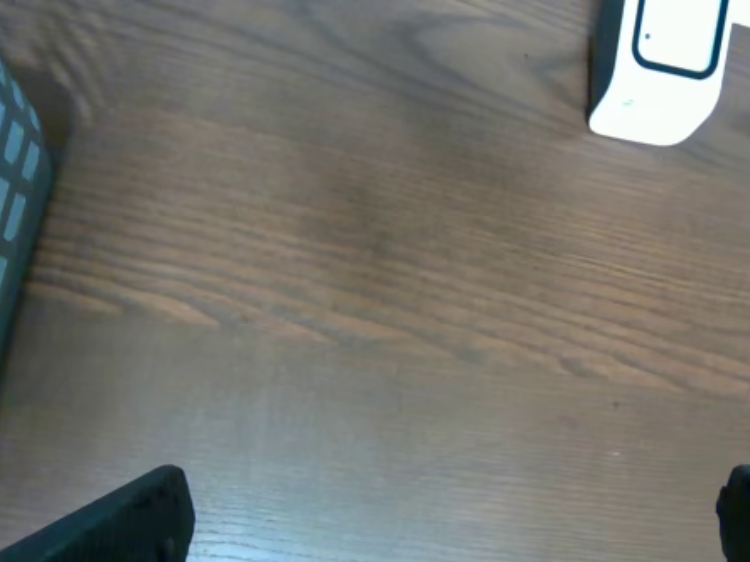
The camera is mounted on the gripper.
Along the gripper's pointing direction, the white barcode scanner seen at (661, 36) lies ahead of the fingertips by 37.6 cm.
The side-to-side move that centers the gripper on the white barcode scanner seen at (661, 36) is 15.4 cm right.
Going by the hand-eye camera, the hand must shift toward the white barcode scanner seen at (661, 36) up.
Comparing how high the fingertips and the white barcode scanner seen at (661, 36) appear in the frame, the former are lower.
